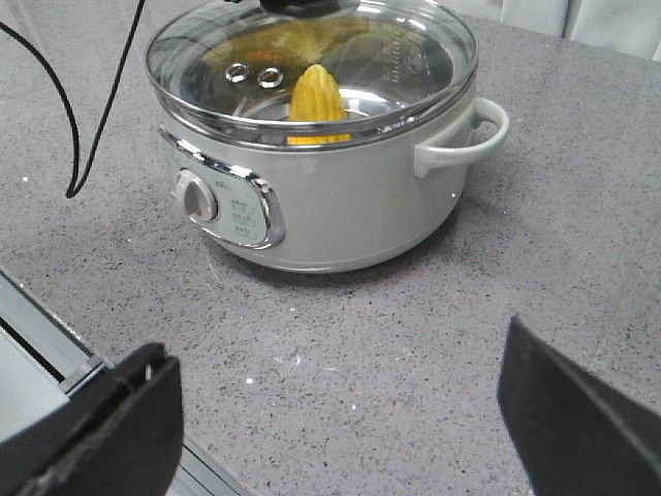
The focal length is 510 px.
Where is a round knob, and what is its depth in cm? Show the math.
Position in the image: (196, 198)
Edge pixels: (178, 173), (210, 219)
Apparent size = √((210 − 178)² + (219 − 173)²) = 56 px
Real size ≈ 3.8 cm
Distance = focal length × real size / apparent size = 510 × 3.8 / 56 = 34.6 cm
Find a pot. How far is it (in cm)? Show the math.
Position in the image: (343, 204)
Edge pixels: (161, 136), (505, 136)
Apparent size = 505 − 161 = 344 px
Real size ≈ 23.2 cm
Distance = focal length × real size / apparent size = 510 × 23.2 / 344 = 34.4 cm
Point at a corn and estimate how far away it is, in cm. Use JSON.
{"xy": [315, 97], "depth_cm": 42.2}
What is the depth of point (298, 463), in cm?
30.9
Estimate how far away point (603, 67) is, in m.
0.603
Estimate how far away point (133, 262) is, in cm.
43.3
